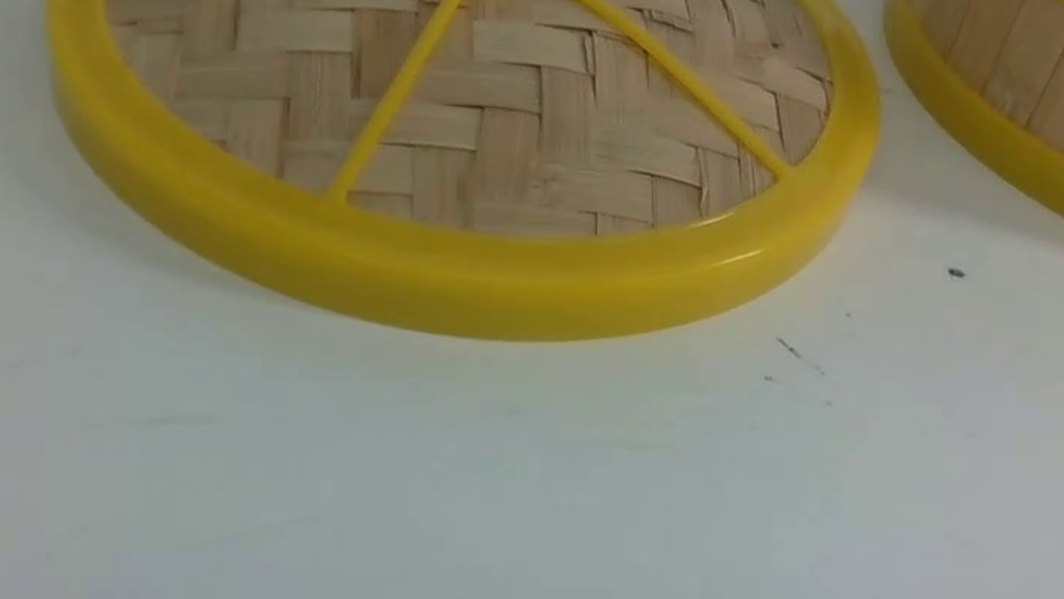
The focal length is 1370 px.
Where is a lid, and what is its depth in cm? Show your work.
Position in the image: (485, 49)
Edges: (101, 91), (876, 91)
Apparent size = 876 - 101 = 775 px
Actual size ≈ 20.3 cm
Depth = focal length · actual size / apparent size = 1370 · 20.3 / 775 = 35.9 cm
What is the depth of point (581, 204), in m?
0.313
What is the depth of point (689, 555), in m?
0.271
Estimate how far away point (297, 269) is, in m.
0.301
